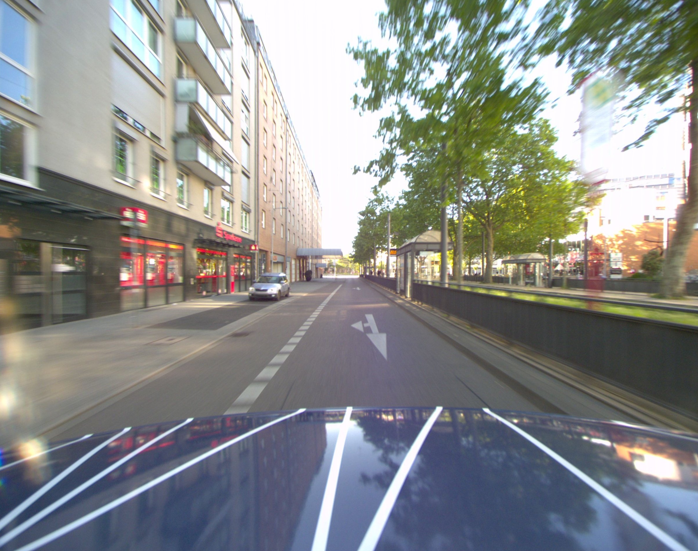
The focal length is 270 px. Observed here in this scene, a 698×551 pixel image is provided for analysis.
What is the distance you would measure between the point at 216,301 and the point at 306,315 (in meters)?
6.83

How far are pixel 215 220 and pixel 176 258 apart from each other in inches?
159

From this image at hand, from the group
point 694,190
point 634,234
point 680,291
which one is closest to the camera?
point 694,190

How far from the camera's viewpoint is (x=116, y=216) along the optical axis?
9.45 metres

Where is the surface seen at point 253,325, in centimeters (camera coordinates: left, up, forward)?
(318, -168, 890)

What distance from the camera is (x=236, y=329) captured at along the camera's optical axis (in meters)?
8.23

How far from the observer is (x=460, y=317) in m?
6.39

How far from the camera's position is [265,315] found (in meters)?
10.8

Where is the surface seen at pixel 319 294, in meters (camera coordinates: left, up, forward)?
(2.31, -1.48, 20.99)

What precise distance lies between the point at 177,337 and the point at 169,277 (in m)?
7.16

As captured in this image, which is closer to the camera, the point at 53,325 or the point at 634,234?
the point at 53,325

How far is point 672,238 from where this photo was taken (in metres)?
12.0

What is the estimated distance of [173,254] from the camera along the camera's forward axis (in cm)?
1344

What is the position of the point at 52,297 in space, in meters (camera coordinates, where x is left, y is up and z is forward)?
(8.37, -0.62, 7.54)

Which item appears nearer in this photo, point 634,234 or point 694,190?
point 694,190

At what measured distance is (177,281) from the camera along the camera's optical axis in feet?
44.3

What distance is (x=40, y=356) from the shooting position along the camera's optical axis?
5326mm

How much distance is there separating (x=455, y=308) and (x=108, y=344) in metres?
8.42

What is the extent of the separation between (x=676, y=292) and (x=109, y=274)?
23171 mm

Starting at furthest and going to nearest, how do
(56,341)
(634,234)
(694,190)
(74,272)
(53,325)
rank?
1. (634,234)
2. (694,190)
3. (74,272)
4. (53,325)
5. (56,341)

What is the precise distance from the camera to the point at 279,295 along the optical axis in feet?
48.5

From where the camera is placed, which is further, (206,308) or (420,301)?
(206,308)

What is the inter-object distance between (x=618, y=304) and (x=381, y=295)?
11554 millimetres
